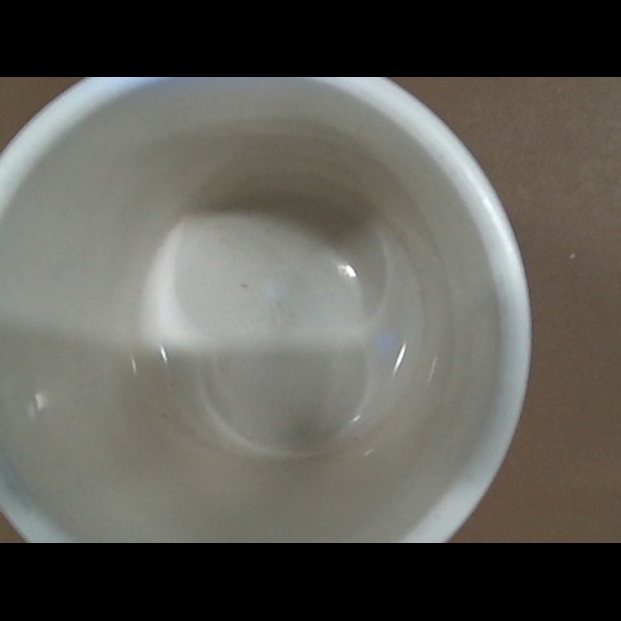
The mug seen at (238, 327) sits 6.9 inches from the camera.
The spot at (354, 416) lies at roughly 6.8 inches from the camera.
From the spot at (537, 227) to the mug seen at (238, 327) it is 4.4 inches.
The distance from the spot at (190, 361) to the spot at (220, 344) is 0.4 inches.
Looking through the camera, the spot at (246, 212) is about 6.5 inches away.
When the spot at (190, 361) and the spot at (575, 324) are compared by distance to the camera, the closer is the spot at (190, 361).
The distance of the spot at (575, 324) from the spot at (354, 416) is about 3.6 inches.
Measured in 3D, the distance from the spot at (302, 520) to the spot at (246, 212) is 3.3 inches.
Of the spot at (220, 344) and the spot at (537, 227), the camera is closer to the spot at (220, 344).
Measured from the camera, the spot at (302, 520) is 4.9 inches away.
